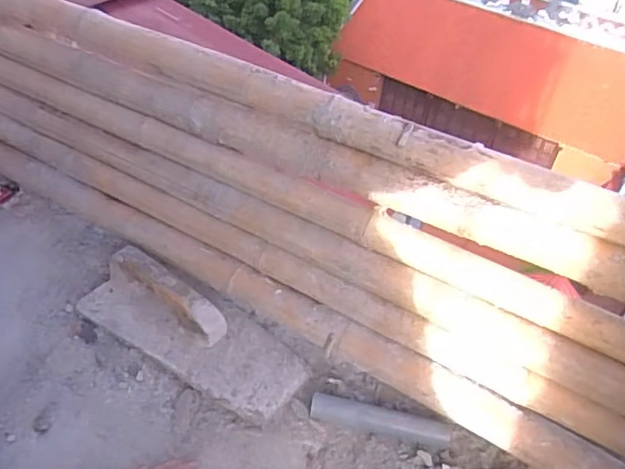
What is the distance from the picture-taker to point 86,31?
0.67 m

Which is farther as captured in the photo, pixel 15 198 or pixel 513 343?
pixel 15 198

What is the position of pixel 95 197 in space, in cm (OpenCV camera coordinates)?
(-28.9, -4.9, 74.4)

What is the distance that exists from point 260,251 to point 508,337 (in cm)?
28.1

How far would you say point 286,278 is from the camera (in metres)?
0.64

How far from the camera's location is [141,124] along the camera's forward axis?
674 millimetres

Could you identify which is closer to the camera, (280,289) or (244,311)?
(280,289)

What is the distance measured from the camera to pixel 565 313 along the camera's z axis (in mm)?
506

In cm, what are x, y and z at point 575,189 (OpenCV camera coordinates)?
(22.3, -3.8, 47.4)

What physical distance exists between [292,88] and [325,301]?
233 millimetres

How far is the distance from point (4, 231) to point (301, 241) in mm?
443

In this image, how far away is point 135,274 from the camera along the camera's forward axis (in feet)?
2.15

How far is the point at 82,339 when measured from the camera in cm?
64.5

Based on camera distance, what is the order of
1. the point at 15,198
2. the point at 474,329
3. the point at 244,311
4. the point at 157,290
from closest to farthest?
the point at 474,329, the point at 157,290, the point at 244,311, the point at 15,198

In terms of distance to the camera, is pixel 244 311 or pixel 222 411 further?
pixel 244 311

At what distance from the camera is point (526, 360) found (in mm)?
535

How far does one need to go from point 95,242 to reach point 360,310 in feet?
1.30

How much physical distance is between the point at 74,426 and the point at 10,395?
8.2 centimetres

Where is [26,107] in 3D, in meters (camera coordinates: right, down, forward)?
(-0.388, -0.172, 0.758)

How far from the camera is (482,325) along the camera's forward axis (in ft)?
1.81

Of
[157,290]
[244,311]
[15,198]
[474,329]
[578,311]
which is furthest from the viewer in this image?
[15,198]

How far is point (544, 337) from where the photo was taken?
0.52 metres

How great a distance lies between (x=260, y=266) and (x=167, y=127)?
0.641 feet
